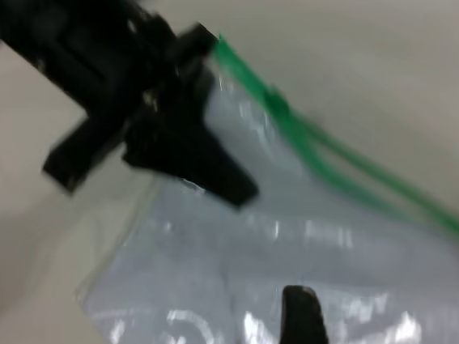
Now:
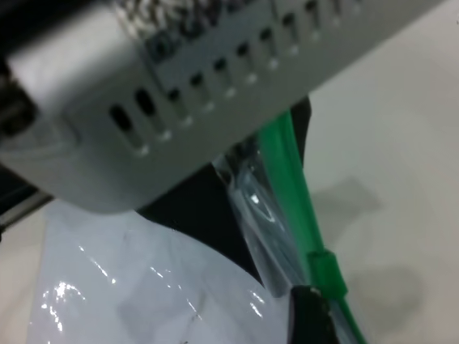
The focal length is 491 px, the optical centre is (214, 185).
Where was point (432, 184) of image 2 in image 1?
[358, 141]
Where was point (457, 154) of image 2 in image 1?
[370, 115]
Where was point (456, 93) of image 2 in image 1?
[362, 73]
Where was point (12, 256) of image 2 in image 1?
[88, 270]
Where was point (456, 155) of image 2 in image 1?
[369, 117]
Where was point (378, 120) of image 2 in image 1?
[313, 107]
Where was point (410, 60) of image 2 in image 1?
[326, 58]
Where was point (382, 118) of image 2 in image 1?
[316, 105]
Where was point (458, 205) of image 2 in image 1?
[377, 150]
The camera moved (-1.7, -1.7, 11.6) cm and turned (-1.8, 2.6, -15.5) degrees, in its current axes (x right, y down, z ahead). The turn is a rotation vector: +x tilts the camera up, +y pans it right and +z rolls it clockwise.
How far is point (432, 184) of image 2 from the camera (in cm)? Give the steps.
Same point in image 1: (358, 141)
Lens distortion: small
Without the rotation = (358, 141) rotated by (1.8, -2.6, 15.5) degrees = (343, 163)
Parallax in x = 343 - 432 = -89 px
Pixels from centre = 343 - 214 = 129 px
Depth = (focal length * move right - pixels from centre * move ahead) / parallax = (491 * (-1.7) - 129 * 11.6) / (-89) = (-834.7 - 1496.4) / (-89) = -2331.1 / (-89) = 26.2 cm
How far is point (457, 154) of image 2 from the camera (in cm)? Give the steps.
Same point in image 1: (370, 115)
Lens distortion: small
Without the rotation = (370, 115) rotated by (1.8, -2.6, 15.5) degrees = (361, 141)
Parallax in x = 361 - 457 = -96 px
Pixels from centre = 361 - 214 = 147 px
Depth = (focal length * move right - pixels from centre * move ahead) / parallax = (491 * (-1.7) - 147 * 11.6) / (-96) = (-834.7 - 1705.2) / (-96) = -2539.9 / (-96) = 26.5 cm
